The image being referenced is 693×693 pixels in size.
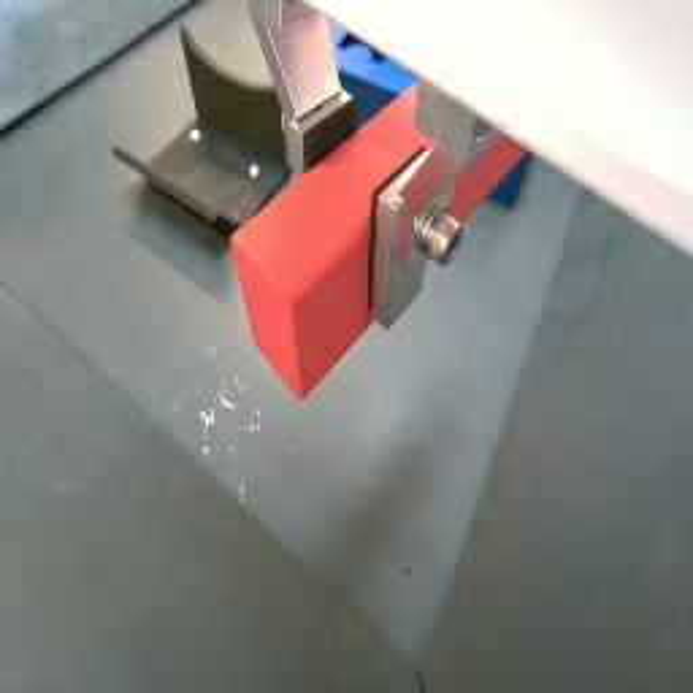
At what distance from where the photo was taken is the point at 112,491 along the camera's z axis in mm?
224

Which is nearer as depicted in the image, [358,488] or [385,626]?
[385,626]

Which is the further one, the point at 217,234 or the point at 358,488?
the point at 217,234

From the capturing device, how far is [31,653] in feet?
0.49

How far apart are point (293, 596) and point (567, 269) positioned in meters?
0.29

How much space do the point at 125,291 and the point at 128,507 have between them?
17.3 centimetres

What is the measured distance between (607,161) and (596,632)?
17.7 centimetres

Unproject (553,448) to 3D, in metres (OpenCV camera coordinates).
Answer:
(0.128, 0.046, 0.251)

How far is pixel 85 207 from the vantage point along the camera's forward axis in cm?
39.0

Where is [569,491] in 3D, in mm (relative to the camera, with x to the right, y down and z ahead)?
(124, 59, 226)

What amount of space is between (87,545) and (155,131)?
1.159ft

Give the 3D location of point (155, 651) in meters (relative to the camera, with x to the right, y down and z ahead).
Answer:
(-0.074, 0.093, 0.170)

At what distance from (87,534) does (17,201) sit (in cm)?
31.7

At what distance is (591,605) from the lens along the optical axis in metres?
0.18

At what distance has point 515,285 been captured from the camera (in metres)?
0.36

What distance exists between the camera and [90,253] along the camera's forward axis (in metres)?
0.37

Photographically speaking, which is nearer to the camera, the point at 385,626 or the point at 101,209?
the point at 385,626

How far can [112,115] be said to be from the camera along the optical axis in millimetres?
453

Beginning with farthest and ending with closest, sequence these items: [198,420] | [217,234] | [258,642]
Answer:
[217,234]
[198,420]
[258,642]

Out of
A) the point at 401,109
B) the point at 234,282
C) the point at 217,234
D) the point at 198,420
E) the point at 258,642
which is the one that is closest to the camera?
the point at 401,109

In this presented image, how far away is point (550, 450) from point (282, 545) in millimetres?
166

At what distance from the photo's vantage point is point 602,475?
21.8cm

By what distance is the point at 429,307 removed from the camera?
0.35 meters
